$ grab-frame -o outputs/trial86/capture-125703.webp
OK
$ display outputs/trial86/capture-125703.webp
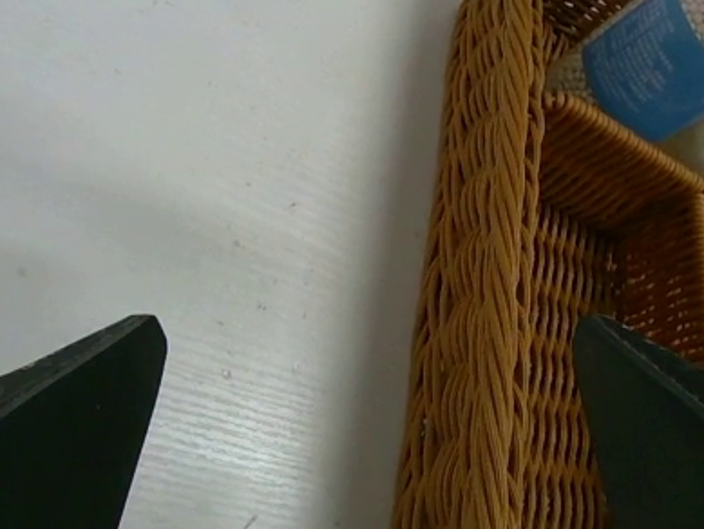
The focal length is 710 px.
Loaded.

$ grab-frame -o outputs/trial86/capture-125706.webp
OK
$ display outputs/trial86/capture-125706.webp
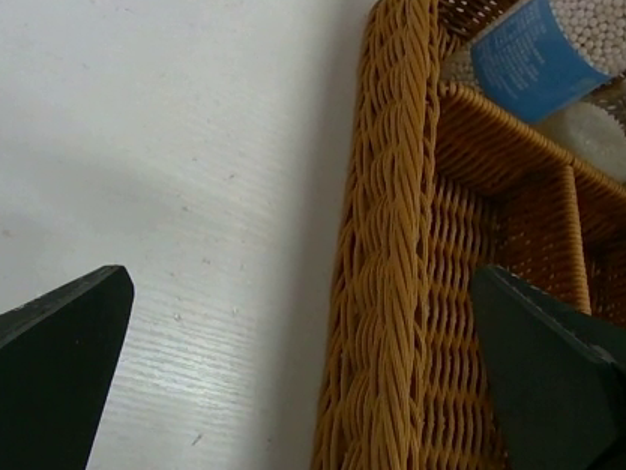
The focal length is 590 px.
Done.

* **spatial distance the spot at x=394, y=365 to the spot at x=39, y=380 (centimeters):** 12.5
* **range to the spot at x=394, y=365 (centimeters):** 20.1
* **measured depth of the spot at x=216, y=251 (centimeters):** 24.5
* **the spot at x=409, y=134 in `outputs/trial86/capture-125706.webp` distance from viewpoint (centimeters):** 24.1
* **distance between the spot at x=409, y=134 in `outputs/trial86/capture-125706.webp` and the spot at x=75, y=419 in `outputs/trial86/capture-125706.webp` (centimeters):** 17.0
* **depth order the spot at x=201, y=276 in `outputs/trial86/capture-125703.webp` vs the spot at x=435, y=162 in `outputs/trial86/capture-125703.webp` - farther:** spot at x=435, y=162 in `outputs/trial86/capture-125703.webp`
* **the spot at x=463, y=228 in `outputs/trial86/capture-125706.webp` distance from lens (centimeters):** 31.5
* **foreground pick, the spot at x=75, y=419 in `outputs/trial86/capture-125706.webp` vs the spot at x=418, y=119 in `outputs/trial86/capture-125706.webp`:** spot at x=75, y=419 in `outputs/trial86/capture-125706.webp`
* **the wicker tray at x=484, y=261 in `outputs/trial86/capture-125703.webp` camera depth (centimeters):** 23.3
